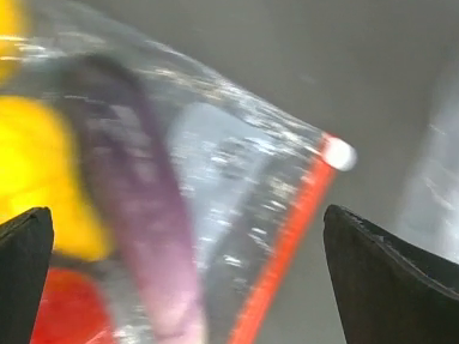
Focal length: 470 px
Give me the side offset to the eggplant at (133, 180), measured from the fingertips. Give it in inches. Left by 1.0 inches
